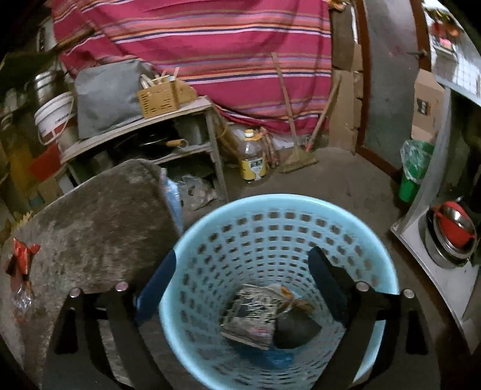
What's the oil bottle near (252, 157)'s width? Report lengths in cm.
About 14.3 centimetres, judging by the image.
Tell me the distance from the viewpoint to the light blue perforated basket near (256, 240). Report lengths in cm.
29.0 centimetres.
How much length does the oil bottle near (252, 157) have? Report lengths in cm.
It's about 31.2 centimetres long.
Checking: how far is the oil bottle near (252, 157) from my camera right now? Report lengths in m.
I'd say 1.056 metres.
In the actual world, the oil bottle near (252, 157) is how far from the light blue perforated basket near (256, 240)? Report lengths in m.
Close to 0.824 metres.
